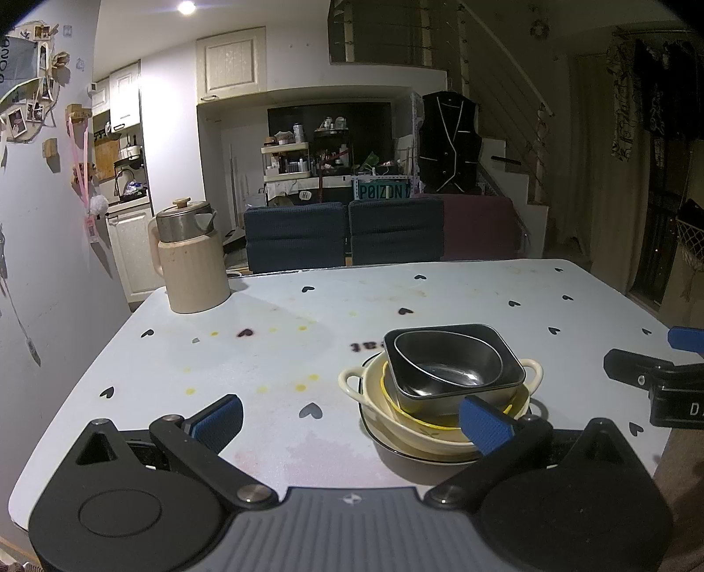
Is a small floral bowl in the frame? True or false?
False
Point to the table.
(264, 352)
